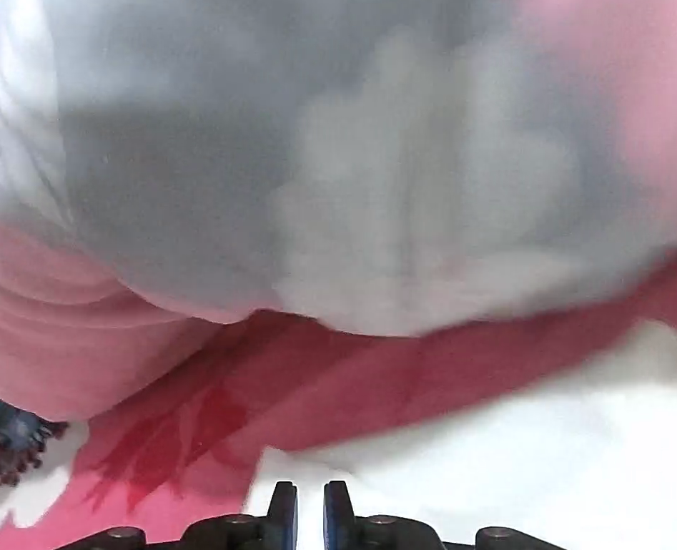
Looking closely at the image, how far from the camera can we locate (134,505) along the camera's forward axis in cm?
25.5

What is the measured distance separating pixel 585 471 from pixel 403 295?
0.281ft

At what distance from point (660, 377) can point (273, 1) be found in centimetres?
16.9

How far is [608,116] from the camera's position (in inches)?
4.30

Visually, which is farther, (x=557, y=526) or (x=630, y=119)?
(x=557, y=526)

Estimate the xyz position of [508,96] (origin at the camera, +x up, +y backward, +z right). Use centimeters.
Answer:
(4.1, -11.0, 3.7)

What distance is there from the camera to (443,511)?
0.565 ft

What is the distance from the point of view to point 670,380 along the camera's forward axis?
161mm

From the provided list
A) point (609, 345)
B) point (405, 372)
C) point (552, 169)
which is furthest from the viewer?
point (405, 372)

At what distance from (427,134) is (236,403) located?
197mm

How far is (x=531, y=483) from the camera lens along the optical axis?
0.534 ft

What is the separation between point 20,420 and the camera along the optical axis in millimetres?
389

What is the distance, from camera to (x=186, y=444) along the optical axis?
0.27m

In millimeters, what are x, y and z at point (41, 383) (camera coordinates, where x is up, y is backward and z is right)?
(-48, -224, -144)

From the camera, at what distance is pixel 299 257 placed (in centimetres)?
14.1

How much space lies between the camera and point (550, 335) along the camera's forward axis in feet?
0.66

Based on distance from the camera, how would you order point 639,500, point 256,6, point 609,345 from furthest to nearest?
1. point 609,345
2. point 639,500
3. point 256,6

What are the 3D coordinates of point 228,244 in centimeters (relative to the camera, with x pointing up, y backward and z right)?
(0.8, -13.7, -2.8)

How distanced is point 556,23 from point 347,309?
103 mm

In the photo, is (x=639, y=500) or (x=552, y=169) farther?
(x=639, y=500)

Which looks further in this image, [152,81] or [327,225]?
[327,225]

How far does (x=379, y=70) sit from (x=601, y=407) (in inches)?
5.27
